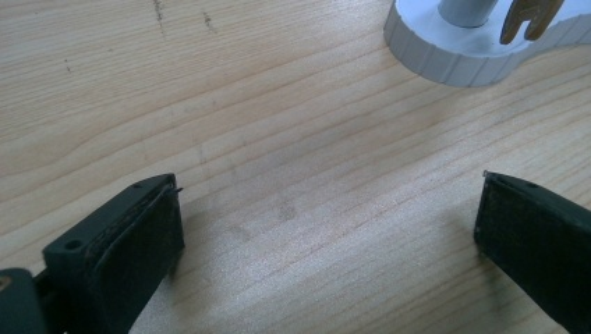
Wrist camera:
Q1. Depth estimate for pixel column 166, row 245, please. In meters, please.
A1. 0.078

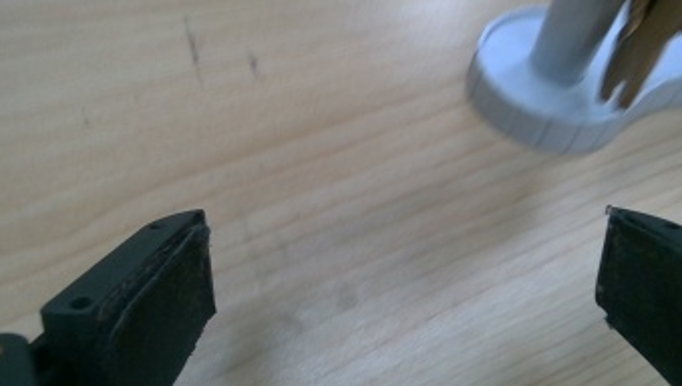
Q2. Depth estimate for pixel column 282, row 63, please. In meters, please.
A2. 0.172

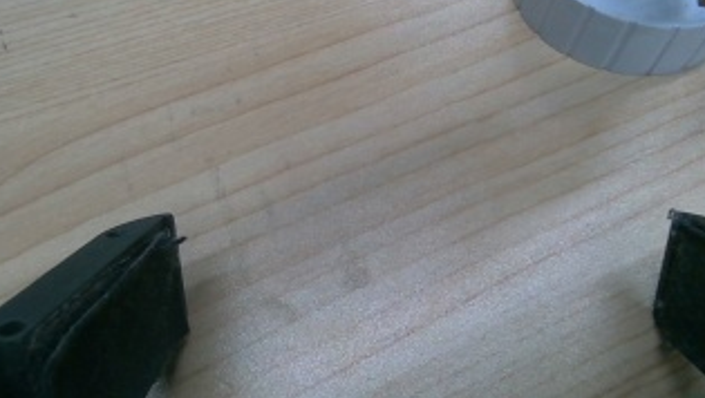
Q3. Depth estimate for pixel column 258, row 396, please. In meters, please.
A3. 0.090

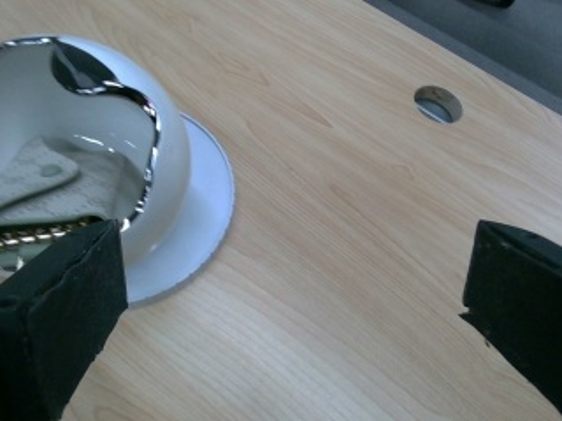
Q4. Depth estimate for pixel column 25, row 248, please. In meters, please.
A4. 0.165

